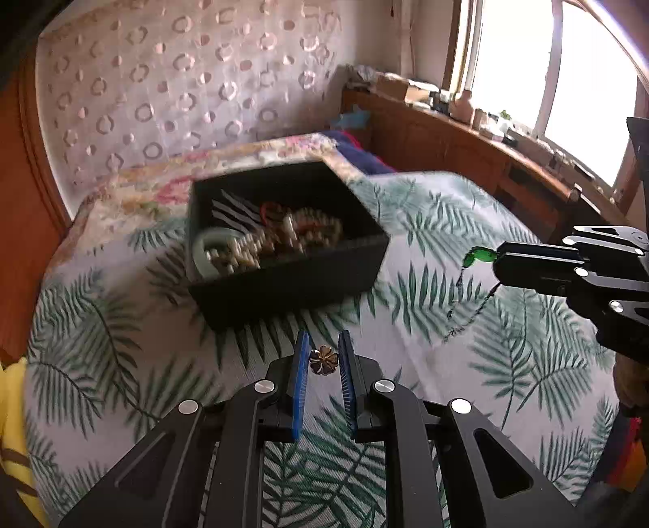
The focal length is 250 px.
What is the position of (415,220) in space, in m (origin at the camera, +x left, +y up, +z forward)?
(-0.106, 0.065, 0.269)

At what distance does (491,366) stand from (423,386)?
66 mm

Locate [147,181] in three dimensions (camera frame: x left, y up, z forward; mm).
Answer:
(802, 429, 863)

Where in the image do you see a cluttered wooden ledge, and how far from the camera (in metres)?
(467, 130), 1.019 metres

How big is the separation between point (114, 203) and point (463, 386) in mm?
1184

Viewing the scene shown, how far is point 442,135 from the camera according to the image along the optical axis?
115.5 cm

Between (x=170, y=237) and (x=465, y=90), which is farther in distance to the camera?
(x=465, y=90)

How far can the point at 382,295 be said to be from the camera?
0.196 metres

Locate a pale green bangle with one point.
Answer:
(202, 249)

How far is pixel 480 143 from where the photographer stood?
38.15 inches

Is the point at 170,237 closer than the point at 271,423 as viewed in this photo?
No

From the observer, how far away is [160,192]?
0.811 metres

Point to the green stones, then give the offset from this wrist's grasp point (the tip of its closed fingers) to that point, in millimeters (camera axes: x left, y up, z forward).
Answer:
[481, 256], offset (-87, 46, -13)

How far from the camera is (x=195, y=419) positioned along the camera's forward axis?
2.25 inches

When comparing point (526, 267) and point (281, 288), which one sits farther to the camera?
point (281, 288)

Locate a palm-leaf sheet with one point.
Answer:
(507, 365)

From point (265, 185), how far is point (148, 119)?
182.9cm

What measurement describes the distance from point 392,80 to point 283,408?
187.9 cm

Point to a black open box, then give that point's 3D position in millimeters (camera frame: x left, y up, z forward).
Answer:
(292, 284), at (19, -5, 152)

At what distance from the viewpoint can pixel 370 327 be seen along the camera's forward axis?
17.6cm

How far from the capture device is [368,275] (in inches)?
7.02

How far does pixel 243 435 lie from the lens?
0.178ft
